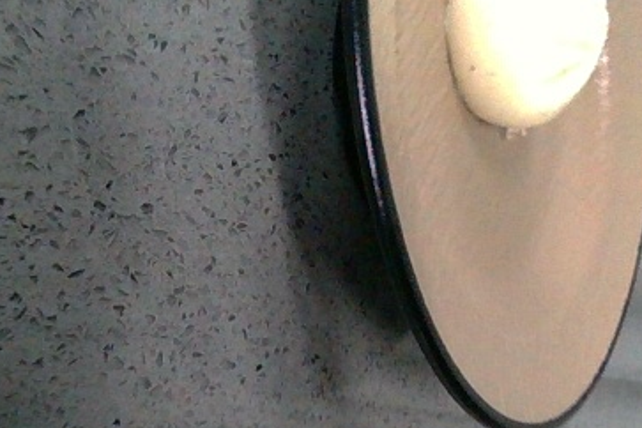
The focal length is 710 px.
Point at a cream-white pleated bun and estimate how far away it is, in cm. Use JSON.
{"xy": [527, 4], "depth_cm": 18.9}
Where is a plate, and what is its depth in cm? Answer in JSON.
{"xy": [512, 237], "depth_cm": 24.9}
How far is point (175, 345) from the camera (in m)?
0.161
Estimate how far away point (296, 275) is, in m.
0.194
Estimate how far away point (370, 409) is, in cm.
22.7
